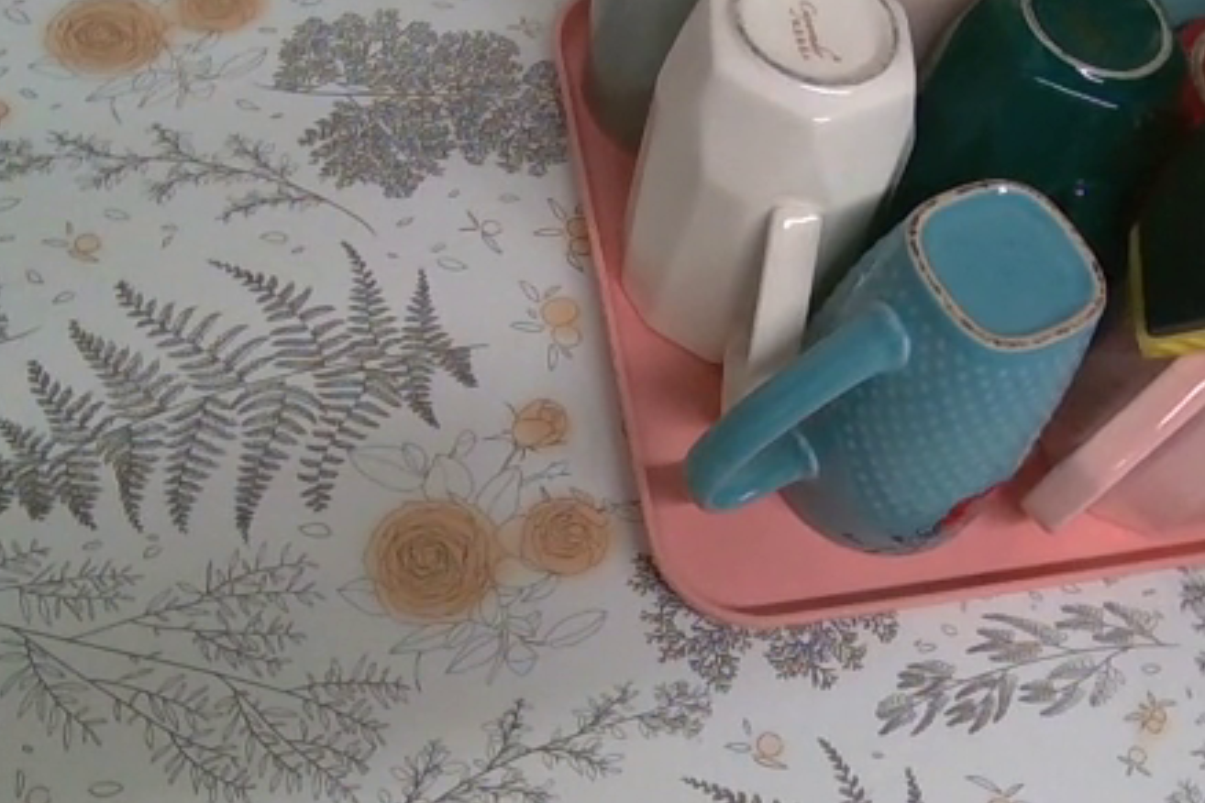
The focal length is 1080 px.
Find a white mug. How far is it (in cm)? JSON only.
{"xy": [782, 111], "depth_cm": 27.9}
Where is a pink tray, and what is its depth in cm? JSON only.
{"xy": [757, 570], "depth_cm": 34.0}
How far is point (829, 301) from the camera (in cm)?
30.2
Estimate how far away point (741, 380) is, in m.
0.322
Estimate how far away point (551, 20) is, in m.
0.425
